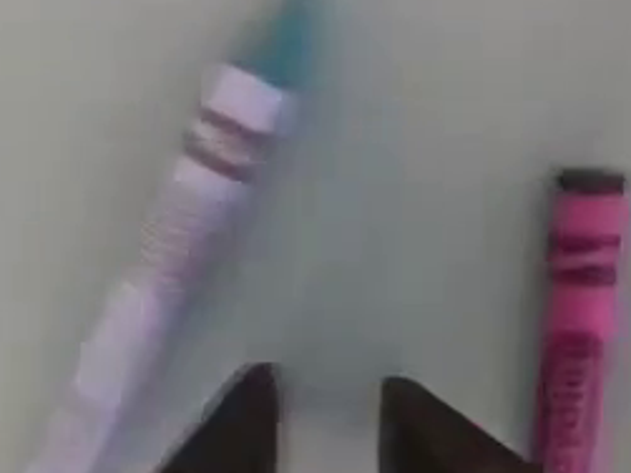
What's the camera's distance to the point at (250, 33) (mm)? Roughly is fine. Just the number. 99
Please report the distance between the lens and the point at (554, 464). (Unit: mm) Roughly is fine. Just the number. 102
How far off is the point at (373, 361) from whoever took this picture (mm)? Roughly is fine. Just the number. 105
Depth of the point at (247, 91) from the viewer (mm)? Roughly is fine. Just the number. 97
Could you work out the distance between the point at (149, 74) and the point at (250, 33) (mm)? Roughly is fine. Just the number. 13
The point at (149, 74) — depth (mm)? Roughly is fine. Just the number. 100
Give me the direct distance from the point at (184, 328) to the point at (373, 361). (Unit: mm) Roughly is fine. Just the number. 25
